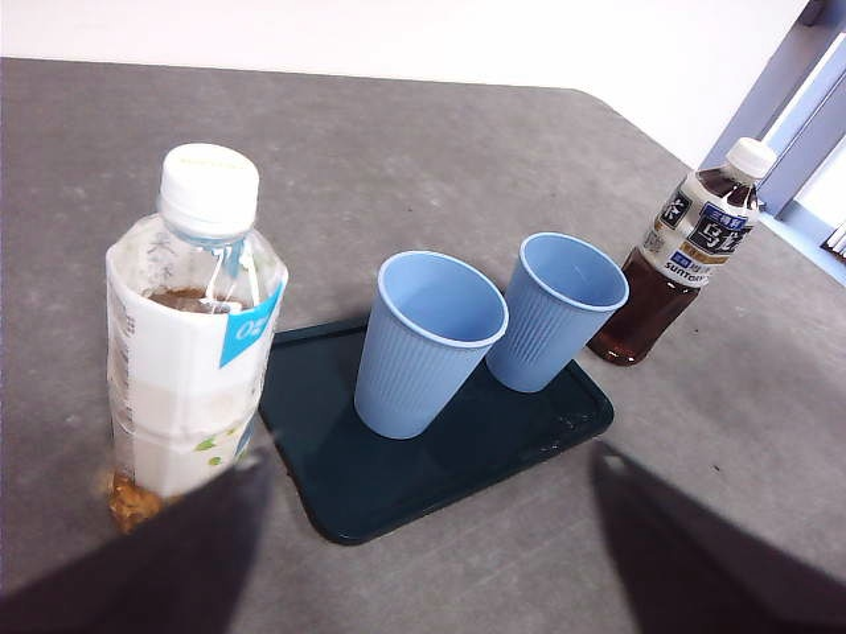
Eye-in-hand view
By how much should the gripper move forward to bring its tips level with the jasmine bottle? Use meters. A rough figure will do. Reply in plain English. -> 0.09 metres.
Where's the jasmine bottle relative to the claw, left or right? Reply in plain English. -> I'd say left.
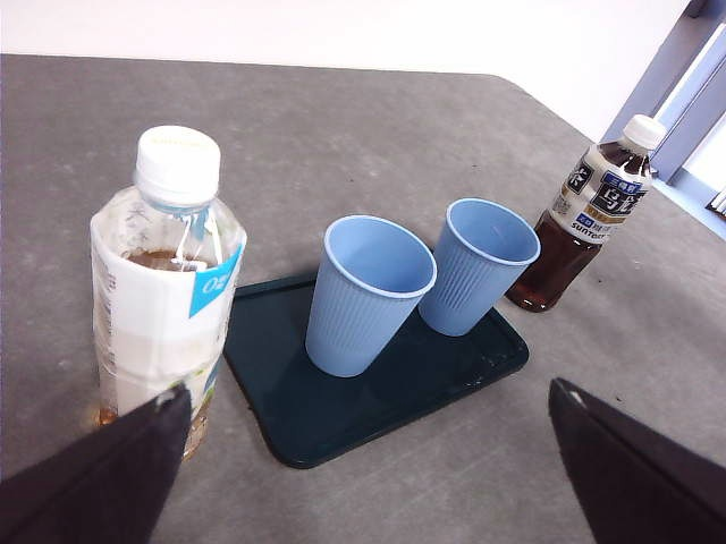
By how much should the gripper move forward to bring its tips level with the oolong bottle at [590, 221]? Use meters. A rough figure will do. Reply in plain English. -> 0.34 metres.
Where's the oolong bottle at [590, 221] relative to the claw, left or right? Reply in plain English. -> I'd say right.
